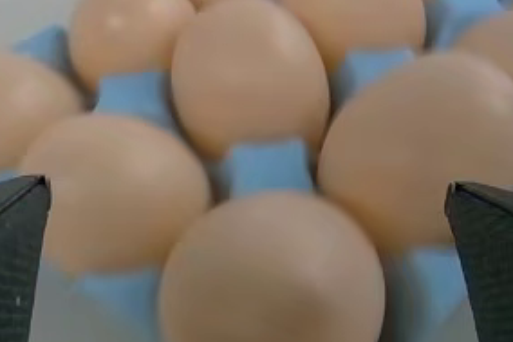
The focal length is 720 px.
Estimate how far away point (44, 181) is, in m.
0.11
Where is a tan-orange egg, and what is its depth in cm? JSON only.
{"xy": [275, 281], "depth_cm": 11.9}
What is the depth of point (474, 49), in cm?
17.2
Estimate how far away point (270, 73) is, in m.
0.17
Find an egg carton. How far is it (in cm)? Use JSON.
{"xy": [423, 281], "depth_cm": 12.9}
